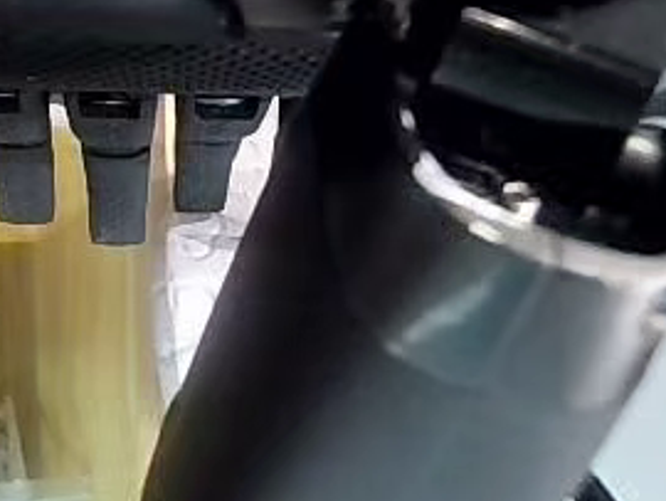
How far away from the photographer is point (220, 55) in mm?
77

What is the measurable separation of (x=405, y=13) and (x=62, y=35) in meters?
0.031

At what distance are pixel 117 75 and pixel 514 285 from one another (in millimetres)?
51

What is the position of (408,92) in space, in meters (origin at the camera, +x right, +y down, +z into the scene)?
(0.006, -0.012, 0.058)

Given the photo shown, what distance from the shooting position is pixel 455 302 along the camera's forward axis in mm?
53

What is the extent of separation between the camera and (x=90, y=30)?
0.064 meters

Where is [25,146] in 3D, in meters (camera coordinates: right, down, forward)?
(-0.066, -0.022, 0.151)

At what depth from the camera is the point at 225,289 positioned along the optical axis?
67 millimetres

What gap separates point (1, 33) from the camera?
2.49 inches

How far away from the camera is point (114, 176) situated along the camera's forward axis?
16.8cm

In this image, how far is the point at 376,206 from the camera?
0.054 metres

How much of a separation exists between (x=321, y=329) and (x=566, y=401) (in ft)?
0.059

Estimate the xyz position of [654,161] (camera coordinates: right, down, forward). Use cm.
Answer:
(2.5, -0.7, 6.6)

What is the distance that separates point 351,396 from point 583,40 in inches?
1.25

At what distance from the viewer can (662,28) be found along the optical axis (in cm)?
6.1

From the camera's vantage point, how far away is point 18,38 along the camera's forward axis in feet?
0.214

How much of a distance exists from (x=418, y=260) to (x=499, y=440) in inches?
0.62
